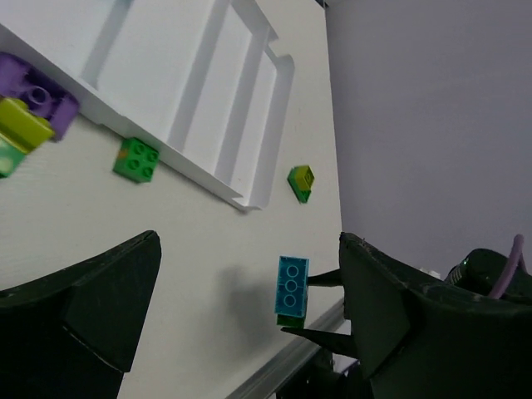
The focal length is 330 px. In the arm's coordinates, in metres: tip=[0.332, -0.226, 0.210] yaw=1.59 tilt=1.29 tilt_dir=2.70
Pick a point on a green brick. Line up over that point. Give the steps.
Green brick: at (137, 160)
Going straight down, the gripper lands at: (48, 243)
Gap right in the image ≈ 0.059 m
Gap up in the image ≈ 0.078 m
Image right, in the arm's axes = (cos(yaw), sin(yaw)) = (cos(1.59), sin(1.59)) = (-0.019, 1.000)
Image up, in the arm's axes = (-sin(yaw), cos(yaw)) = (-1.000, -0.019)
Move = gap right × image right + gap up × image up = 0.059 × (-0.019, 1.000) + 0.078 × (-1.000, -0.019) = (-0.079, 0.058) m
New position = tip + move = (0.332, -0.226) + (-0.079, 0.058) = (0.253, -0.168) m
Distance to move = √((-0.079)² + 0.058²) = 0.098 m
Lined up to begin with (within 0.02 m)? 0.098 ≥ 0.02, so no
